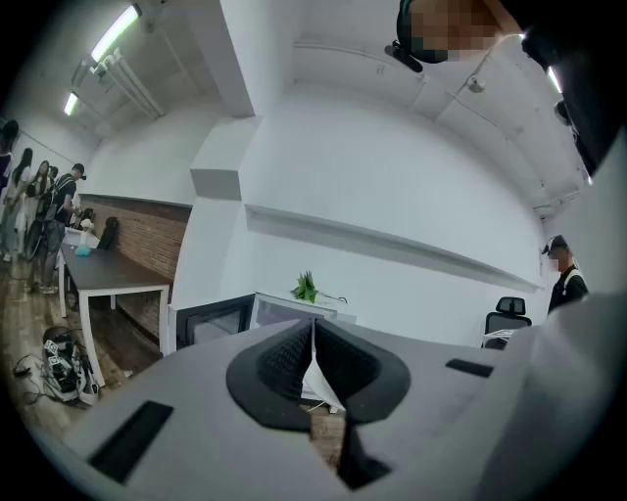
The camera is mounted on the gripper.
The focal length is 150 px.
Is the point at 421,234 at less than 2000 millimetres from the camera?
yes

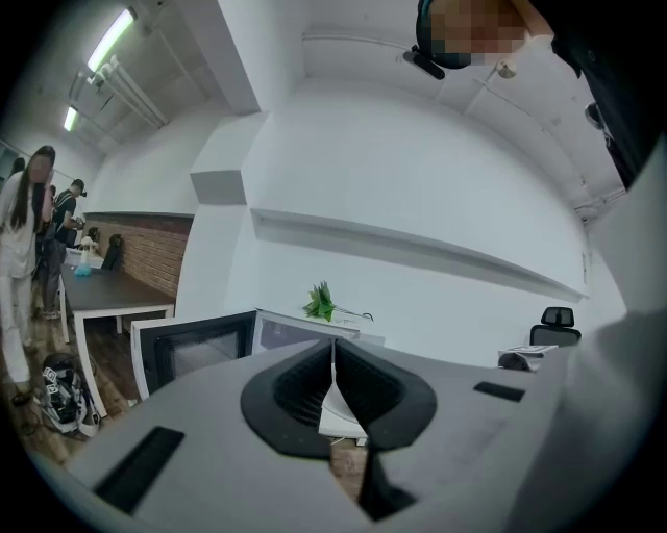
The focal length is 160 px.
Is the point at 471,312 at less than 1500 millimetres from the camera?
yes

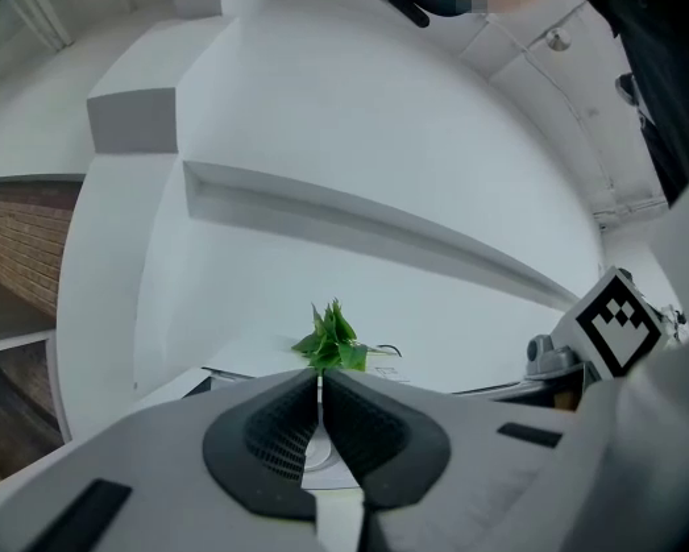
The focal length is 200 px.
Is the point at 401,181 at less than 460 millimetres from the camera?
no

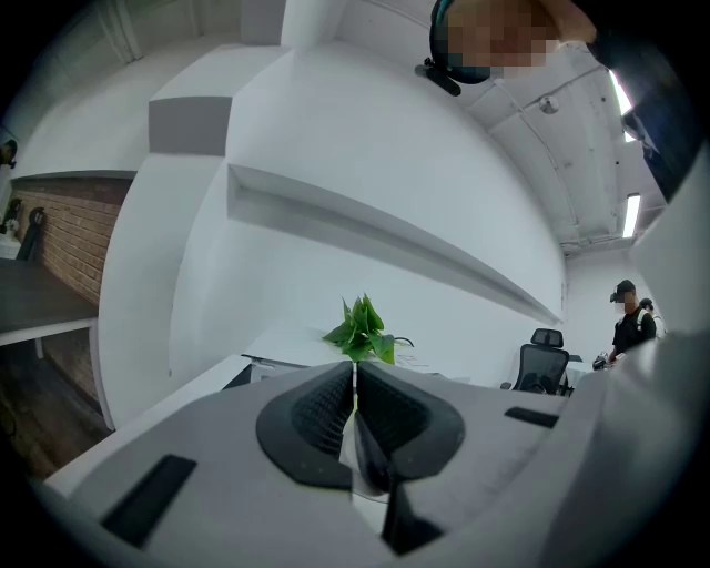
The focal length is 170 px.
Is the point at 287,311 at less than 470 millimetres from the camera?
no

